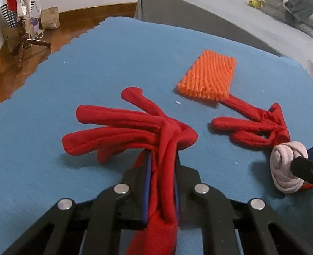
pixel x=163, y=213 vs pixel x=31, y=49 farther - Pixel x=31, y=49
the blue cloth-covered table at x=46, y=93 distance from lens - 22.6cm
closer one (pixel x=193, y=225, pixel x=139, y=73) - Pixel x=193, y=225
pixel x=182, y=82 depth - 23.9cm
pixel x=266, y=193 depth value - 15.2cm
